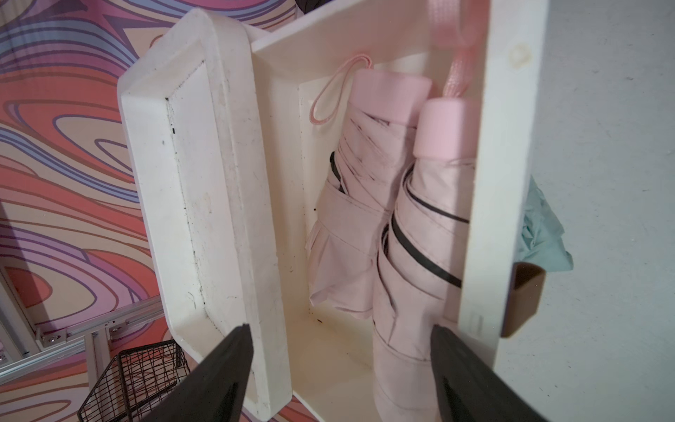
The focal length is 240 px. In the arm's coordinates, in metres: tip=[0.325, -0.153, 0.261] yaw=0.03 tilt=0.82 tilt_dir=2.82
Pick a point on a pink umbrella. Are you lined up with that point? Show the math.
Pink umbrella: pixel (417, 263)
Spot straight below the gripper: (393, 299)
Offset right in the image ~ 0.011 m
Offset up in the image ~ 0.021 m
Image right, in the arm's axes = (cos(yaw), sin(yaw)) = (cos(0.03), sin(0.03)) = (1.000, 0.030)
Image up, in the arm's axes = (-sin(yaw), cos(yaw)) = (-0.030, 1.000)
Move = offset right * image right + offset up * image up = 0.011 * (1.000, 0.030) + 0.021 * (-0.030, 1.000) = (0.010, 0.021) m
New position = tip + move = (0.325, -0.153) + (0.010, 0.021) = (0.335, -0.132) m
Length of the move = sqrt(0.010**2 + 0.021**2) = 0.023 m
Lined up (within 0.02 m)? 0.023 >= 0.02, so no
